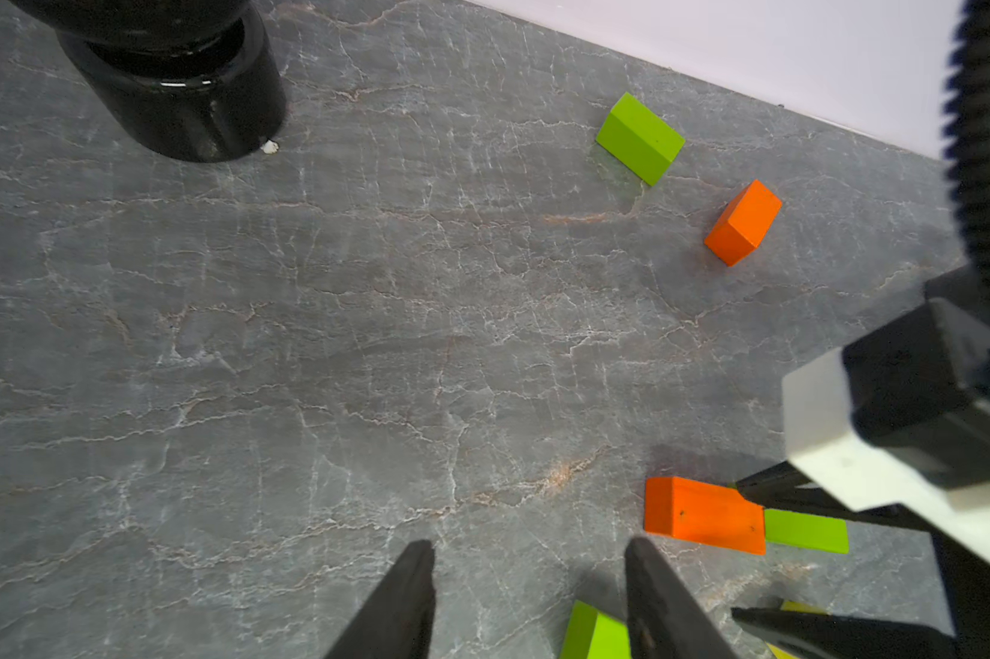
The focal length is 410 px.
up-down alignment to the orange brick @ (738, 232), tool frame - up 1.5 cm
end effector approach distance the orange brick @ (738, 232) - 24.1 cm
the orange brick @ (738, 232) left/right from fingers - right 16.3 cm
